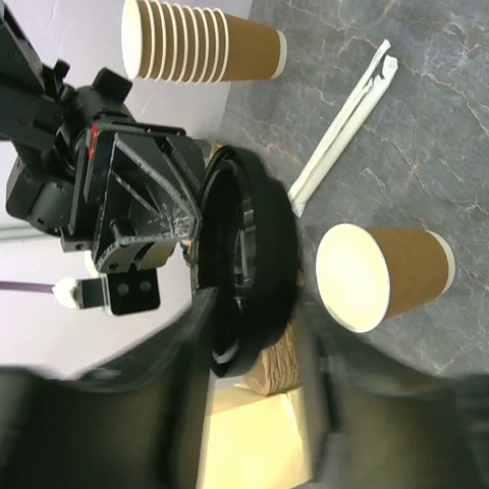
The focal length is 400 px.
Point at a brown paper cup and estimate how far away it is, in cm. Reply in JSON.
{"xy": [375, 272], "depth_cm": 29.5}
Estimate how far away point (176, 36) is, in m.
0.449
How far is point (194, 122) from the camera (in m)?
0.793
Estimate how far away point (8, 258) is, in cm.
81.1
